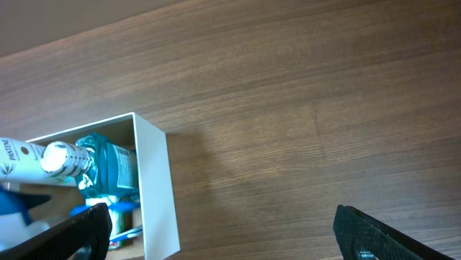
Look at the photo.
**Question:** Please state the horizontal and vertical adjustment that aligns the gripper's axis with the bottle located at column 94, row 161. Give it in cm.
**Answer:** left: 14.9 cm and down: 6.7 cm

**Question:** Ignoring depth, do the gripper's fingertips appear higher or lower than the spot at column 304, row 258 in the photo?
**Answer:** higher

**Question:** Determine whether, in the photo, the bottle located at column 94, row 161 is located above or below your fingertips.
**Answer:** above

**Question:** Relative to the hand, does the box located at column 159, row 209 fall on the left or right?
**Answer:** left

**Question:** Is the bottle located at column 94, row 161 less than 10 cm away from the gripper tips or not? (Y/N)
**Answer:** N

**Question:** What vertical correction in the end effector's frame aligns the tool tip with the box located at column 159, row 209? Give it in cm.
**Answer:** down: 15.2 cm

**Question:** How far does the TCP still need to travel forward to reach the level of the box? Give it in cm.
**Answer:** 16.2 cm

